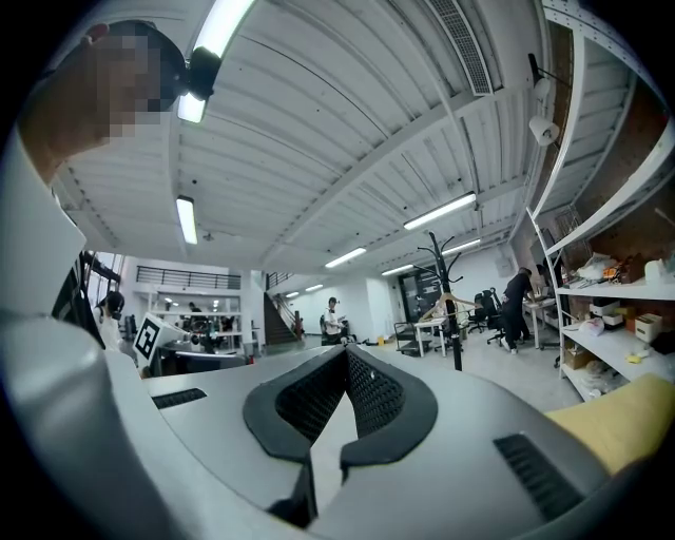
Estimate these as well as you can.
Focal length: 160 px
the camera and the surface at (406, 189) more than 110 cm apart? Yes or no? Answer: Yes
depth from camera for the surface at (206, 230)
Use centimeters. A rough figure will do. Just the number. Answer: 246
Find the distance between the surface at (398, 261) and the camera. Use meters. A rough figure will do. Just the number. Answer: 5.43
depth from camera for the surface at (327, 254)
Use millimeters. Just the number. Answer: 4387
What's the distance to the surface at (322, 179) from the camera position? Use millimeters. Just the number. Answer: 1904
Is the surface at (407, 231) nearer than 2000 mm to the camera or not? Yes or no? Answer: No
